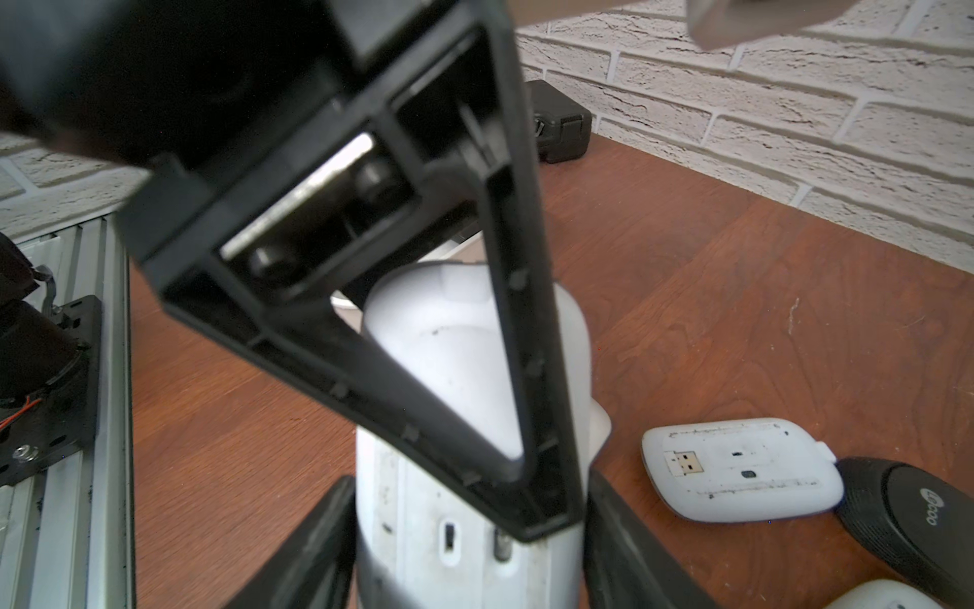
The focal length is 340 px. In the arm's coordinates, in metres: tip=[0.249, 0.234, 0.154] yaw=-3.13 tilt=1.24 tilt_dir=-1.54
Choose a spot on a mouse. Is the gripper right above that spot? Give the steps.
Mouse: pixel (448, 368)
Going straight down, the gripper lands at: (472, 494)
Error right in the image ≈ -0.003 m
Error up in the image ≈ 0.007 m
Image right, in the arm's axes = (cos(yaw), sin(yaw)) = (cos(-3.13), sin(-3.13)) = (-1.000, -0.012)
Image up, in the arm's axes = (-sin(yaw), cos(yaw)) = (0.012, -1.000)
Move = error right * image right + error up * image up = -0.003 * (-1.000, -0.012) + 0.007 * (0.012, -1.000) = (0.003, -0.007) m
Target = tip + move = (0.249, 0.234) + (0.003, -0.007) = (0.252, 0.227) m
Length of the move = sqrt(0.003^2 + (-0.007)^2) = 0.008 m
Lined up (within 0.02 m)? 0.008 < 0.02, so yes
